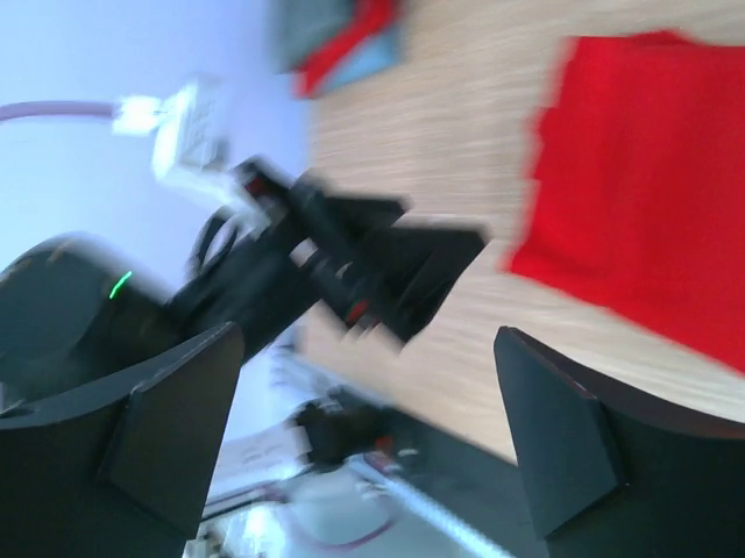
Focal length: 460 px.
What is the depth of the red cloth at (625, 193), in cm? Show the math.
Physical size ≈ 23.2 cm
Endpoints: (625, 37), (625, 316)
Size in the image = 316 − 37 = 279 px
Distance = focal length × physical size ÷ size in the image = 460 × 23.2 ÷ 279 = 38.3 cm
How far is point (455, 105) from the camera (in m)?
0.551
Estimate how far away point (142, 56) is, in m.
0.696
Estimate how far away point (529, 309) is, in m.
0.482
